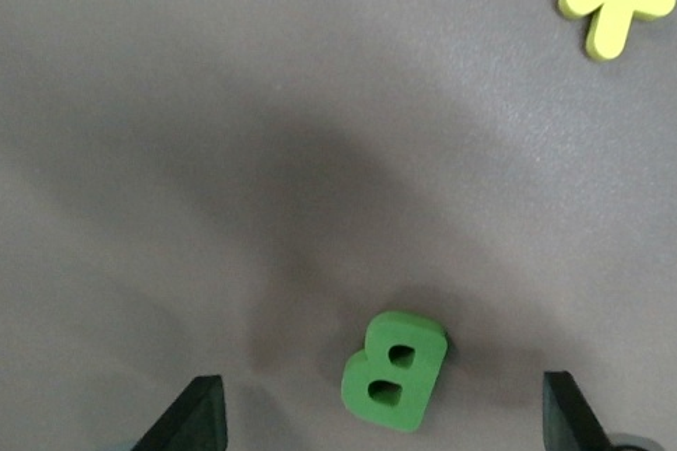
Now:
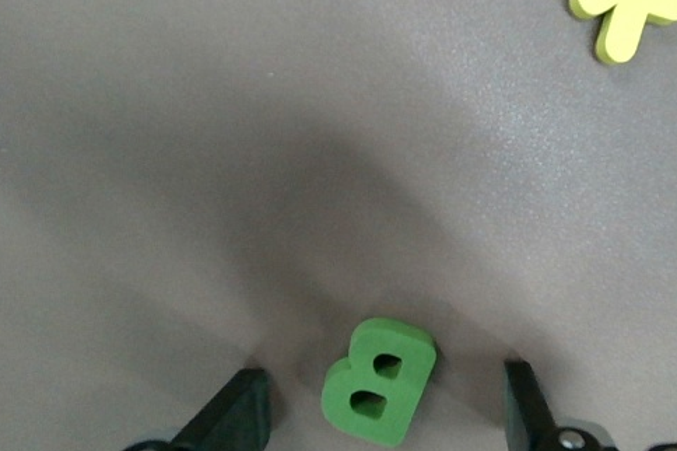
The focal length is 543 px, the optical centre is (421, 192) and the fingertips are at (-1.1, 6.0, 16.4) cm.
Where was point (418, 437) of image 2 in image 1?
[434, 422]
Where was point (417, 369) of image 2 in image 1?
[430, 358]
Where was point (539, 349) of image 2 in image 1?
[546, 334]
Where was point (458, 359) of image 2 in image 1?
[468, 347]
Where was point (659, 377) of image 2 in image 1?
[663, 357]
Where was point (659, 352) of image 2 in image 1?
[661, 332]
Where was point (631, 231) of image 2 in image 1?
[629, 219]
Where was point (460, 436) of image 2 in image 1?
[474, 419]
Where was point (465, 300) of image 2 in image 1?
[472, 291]
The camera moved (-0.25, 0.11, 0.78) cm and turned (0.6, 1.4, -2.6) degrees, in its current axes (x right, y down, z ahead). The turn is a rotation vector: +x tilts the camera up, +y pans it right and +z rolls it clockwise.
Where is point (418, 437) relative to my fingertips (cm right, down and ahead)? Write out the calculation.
Match in image 1: (434, 422)
Lens distortion: small
Corrected for the turn = (434, 422) rotated by (-0.6, -1.4, 2.6) degrees = (410, 429)
Shift in x = 410 - 418 = -8 px, too small to triangulate
Estimated depth ~ 14.8 cm
Right of the camera = (x - centre x) * depth / focal length = (418 - 421) * 14.8 / 543 = -0.1 cm
Down from the camera = (y - centre y) * depth / focal length = (437 - 192) * 14.8 / 543 = 6.7 cm
From the fingertips = (right, down, depth) - fingertips = (-0.1, 6.7, 14.8) - (-1.1, 6.0, 16.4) = (1.0, 0.7, -1.6) cm
If I closed now, would that point be between the fingertips? yes
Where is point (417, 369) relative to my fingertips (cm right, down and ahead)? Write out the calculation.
Match in image 1: (430, 358)
Lens distortion: small
Corrected for the turn = (430, 358) rotated by (-0.6, -1.4, 2.6) degrees = (409, 364)
Shift in x = 409 - 417 = -8 px, too small to triangulate
Estimated depth ~ 13.7 cm
Right of the camera = (x - centre x) * depth / focal length = (417 - 421) * 13.7 / 543 = -0.1 cm
Down from the camera = (y - centre y) * depth / focal length = (369 - 192) * 13.7 / 543 = 4.5 cm
From the fingertips = (right, down, depth) - fingertips = (-0.1, 4.5, 13.7) - (-1.1, 6.0, 16.4) = (1.0, -1.5, -2.7) cm
If I closed now, would that point be between the fingertips? maybe
